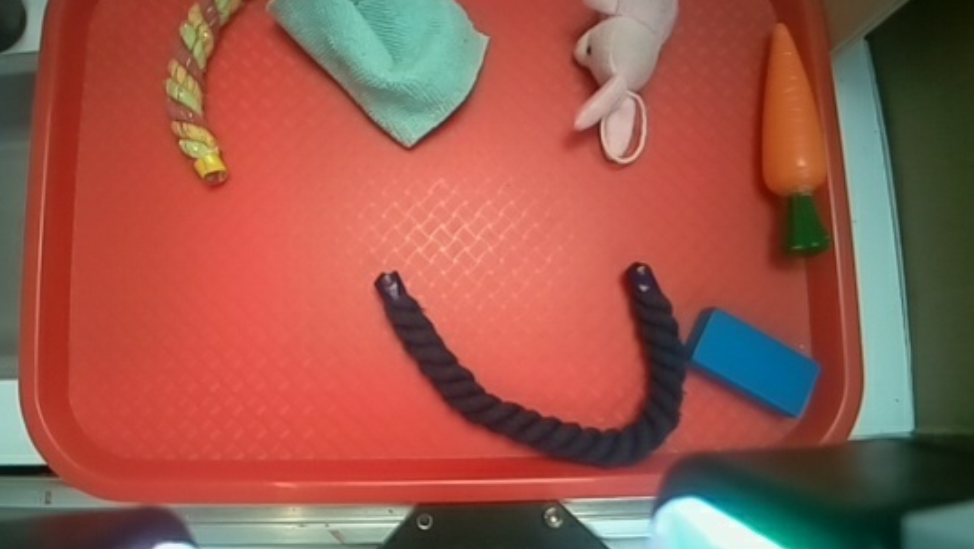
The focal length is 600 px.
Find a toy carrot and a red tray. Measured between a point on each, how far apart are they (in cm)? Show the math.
Toy carrot: pixel (790, 134), depth ≈ 28.7 cm
Red tray: pixel (433, 435), depth ≈ 29.0 cm
Offset across the image ≈ 23.0 cm
Depth offset = 29.0 - 28.7 = 0.3 cm
Distance = sqrt(offset across the image^2 + depth offset^2) = sqrt(23.0^2 + 0.3^2) = 23.0 cm
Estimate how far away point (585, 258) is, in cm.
29.8
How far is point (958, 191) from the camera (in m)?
0.269
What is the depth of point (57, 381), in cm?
28.4
